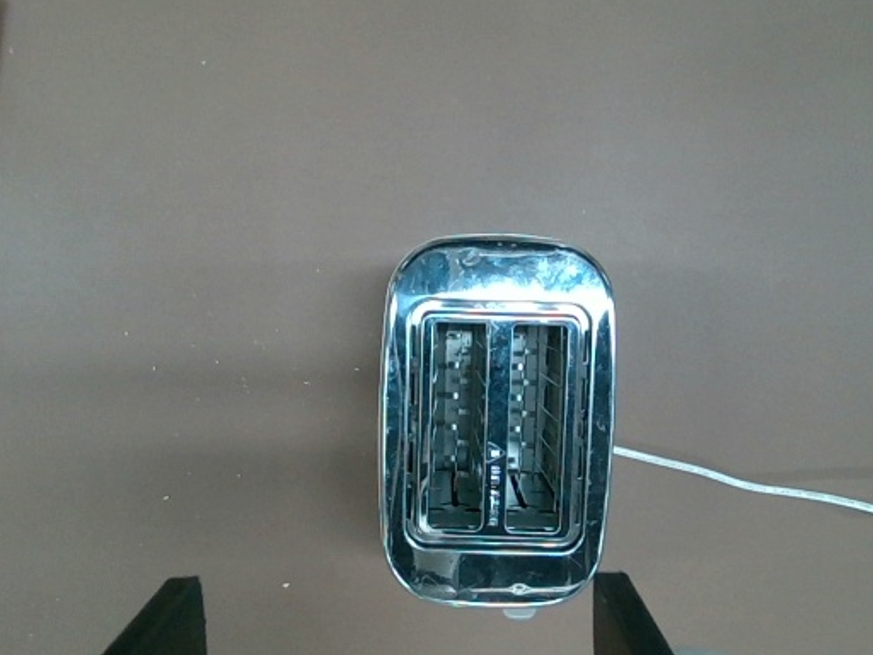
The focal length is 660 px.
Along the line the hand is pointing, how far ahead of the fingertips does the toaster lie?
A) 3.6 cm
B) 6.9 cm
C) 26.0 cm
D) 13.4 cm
C
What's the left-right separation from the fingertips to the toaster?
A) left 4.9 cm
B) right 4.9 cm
B
